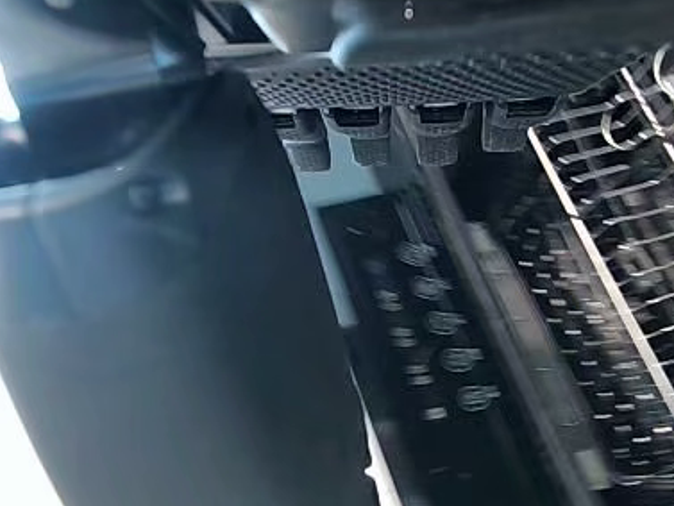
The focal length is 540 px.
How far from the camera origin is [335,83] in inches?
3.27

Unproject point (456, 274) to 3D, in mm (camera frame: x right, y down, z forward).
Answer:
(79, 14, 348)

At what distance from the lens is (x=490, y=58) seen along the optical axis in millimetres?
71

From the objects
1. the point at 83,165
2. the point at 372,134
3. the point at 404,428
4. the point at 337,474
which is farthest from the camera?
the point at 404,428

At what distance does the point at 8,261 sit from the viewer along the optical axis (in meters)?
0.050

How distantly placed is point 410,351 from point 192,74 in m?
0.286

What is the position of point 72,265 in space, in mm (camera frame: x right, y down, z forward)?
(-23, 1, 50)

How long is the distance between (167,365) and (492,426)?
0.291 m

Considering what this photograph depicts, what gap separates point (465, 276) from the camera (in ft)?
1.143

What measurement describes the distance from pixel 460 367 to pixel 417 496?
0.078m

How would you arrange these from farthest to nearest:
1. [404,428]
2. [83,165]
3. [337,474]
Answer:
[404,428]
[337,474]
[83,165]

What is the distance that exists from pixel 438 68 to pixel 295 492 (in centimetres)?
5.9

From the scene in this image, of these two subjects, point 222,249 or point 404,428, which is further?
point 404,428

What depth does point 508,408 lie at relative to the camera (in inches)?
12.42

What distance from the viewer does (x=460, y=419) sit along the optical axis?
0.308 m

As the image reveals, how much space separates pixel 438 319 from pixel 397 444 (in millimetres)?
81

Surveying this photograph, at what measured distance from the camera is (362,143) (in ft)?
0.436

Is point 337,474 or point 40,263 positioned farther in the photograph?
point 337,474

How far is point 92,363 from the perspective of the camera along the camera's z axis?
5.4 cm

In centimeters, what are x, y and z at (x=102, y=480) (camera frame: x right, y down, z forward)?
(-2.5, 2.4, 6.0)

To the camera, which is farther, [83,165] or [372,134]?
[372,134]

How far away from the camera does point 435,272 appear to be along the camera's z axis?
0.346m
